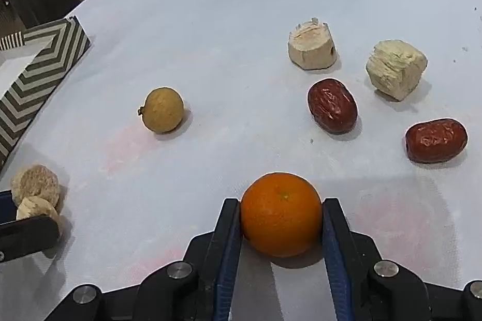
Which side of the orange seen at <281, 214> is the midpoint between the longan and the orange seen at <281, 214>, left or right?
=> left
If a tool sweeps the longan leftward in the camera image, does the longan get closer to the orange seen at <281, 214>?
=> no
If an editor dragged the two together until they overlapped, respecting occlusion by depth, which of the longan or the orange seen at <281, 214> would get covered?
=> the longan
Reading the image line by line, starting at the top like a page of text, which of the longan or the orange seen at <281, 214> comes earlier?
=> the longan
